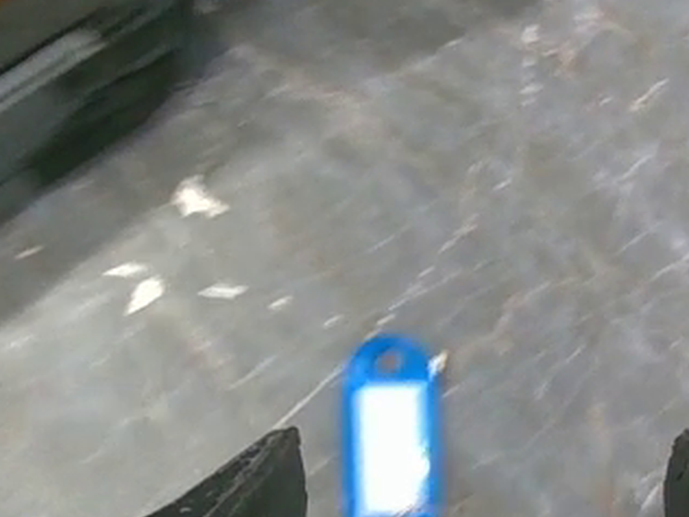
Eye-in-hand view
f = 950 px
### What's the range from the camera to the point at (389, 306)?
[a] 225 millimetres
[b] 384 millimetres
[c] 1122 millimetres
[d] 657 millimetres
[a] 225 millimetres

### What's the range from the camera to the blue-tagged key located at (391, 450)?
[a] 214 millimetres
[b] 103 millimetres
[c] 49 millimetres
[a] 214 millimetres

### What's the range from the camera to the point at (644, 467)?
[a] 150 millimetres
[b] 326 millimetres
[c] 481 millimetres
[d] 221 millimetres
[d] 221 millimetres

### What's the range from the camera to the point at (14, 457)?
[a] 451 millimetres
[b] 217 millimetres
[b] 217 millimetres

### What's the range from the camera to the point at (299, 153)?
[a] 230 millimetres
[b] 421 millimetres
[a] 230 millimetres

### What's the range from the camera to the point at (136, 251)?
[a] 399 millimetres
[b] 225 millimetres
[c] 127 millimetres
[b] 225 millimetres

